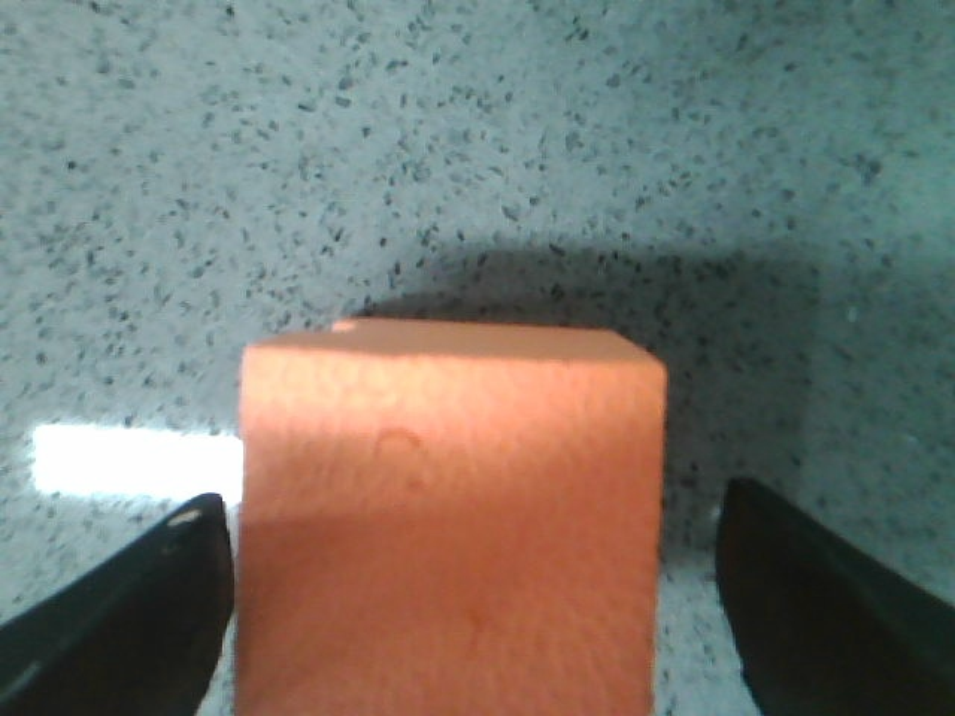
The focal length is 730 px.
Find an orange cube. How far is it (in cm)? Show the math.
Position in the image: (449, 543)
Opposite edges: (240, 516), (658, 522)
Size in the image = √((658 - 240)² + (522 - 516)²) = 418 px
Real size ≈ 5.9 cm
Distance = focal length × real size / size in the image = 730 × 5.9 / 418 = 10.3 cm
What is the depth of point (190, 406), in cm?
16.9
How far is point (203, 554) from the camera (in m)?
0.10
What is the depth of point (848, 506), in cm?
16.4
